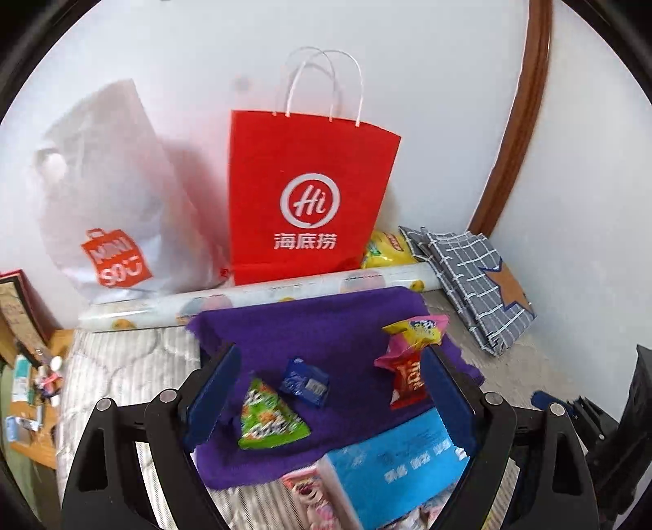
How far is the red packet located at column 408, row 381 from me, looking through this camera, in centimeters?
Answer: Its depth is about 27.5cm.
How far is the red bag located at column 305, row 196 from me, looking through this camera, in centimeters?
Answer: Its depth is about 33.1cm.
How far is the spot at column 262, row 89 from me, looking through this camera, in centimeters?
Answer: Its depth is about 29.0cm.
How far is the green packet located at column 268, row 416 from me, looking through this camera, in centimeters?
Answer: Its depth is about 20.7cm.
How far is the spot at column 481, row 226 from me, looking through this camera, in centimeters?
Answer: Its depth is about 66.4cm.
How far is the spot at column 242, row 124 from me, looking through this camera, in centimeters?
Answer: Its depth is about 23.6cm.
